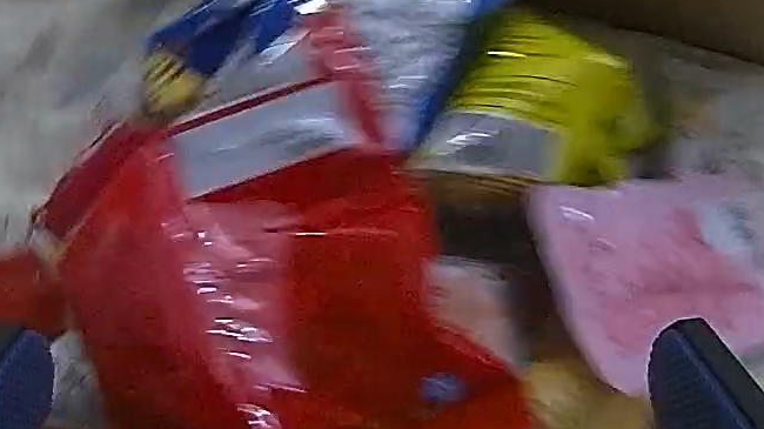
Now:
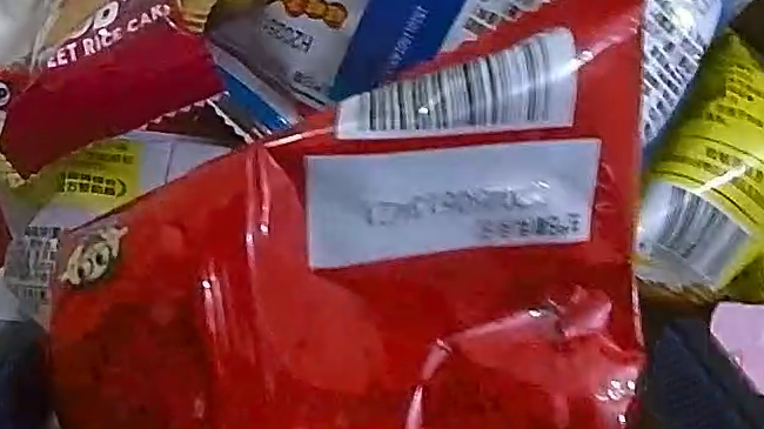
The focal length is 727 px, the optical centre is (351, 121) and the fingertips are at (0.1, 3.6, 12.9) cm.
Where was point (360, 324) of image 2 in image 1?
[228, 228]
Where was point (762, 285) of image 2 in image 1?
[610, 172]
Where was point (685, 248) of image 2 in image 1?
[491, 151]
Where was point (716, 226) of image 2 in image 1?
[516, 132]
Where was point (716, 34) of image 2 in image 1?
[482, 12]
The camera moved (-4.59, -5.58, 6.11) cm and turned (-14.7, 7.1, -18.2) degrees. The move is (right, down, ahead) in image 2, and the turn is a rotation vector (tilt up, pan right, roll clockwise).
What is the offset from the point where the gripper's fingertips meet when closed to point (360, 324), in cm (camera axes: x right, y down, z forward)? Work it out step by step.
Match in image 1: (228, 228)
Lens distortion: small
Without the rotation = (228, 228) rotated by (14.7, -7.1, 18.2) degrees = (135, -16)
Disparity in y = -16 − 324 = -340 px
Pixels from centre = -16 − 121 = -137 px
Depth = (focal length × move down − pixels from centre × move ahead) / disparity = (727 × (-5.58) − (-137) × 6.11) / (-340) = (-4056.66 − (-837.07)) / (-340) = -3219.59 / (-340) = 9.5 cm
Right of the camera = (x − centre x) × depth / focal length = (360 − 351) × 9.5 / 727 = 0.1 cm
Down from the camera = (y − centre y) × depth / focal length = (324 − 121) × 9.5 / 727 = 2.7 cm
Offset = (right, down, depth) − fingertips = (0.1, 2.7, 9.5) − (0.1, 3.6, 12.9) = (0.0, -0.9, -3.4) cm
Is that point where the fingertips would close? maybe
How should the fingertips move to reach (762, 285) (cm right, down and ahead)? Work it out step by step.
Match in image 1: (610, 172)
Lens distortion: too large to triangulate
Estimated depth ≈ 14.4 cm
Right of the camera ≈ 9.4 cm
Down from the camera ≈ 3.7 cm
Offset = (right, down, depth) − fingertips = (9.4, 3.7, 14.4) − (0.1, 3.6, 12.9) = (9.3, 0.1, 1.5) cm
Is that point where the fingertips would close? no
